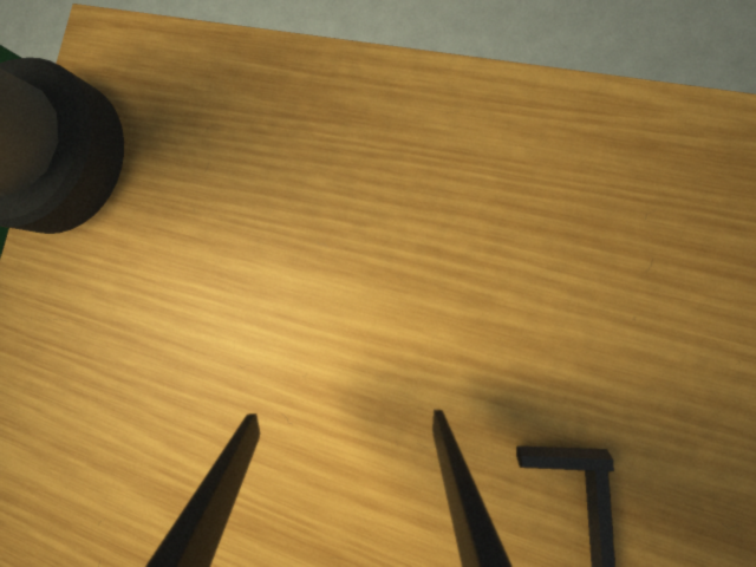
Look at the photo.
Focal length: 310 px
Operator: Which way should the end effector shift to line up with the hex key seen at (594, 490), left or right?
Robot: Right.
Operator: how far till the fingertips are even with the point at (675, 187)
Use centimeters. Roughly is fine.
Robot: Around 5 cm.
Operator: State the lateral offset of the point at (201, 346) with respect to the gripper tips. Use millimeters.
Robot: 77 mm to the left.
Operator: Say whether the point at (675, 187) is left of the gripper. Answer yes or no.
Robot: No.
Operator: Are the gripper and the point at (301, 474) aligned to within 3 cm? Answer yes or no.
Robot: No.
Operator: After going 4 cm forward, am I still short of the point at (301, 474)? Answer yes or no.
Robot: No.
